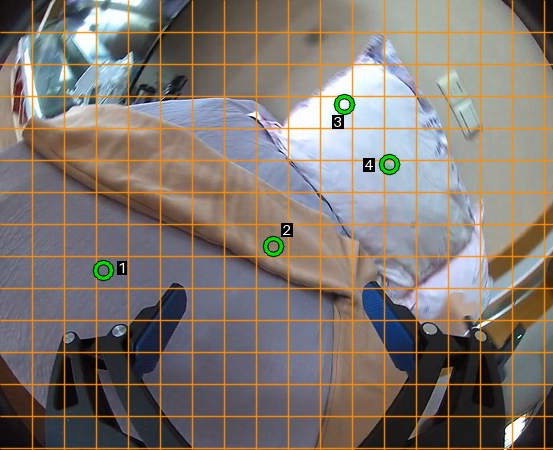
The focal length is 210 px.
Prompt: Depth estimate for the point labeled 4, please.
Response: ~32.2cm

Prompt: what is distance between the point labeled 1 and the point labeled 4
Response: ~40.7cm

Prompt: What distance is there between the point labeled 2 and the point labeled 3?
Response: ~33.5cm

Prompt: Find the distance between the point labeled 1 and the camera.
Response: ~9.3cm

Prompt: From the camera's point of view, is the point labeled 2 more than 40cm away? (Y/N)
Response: N

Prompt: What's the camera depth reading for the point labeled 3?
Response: ~35.3cm

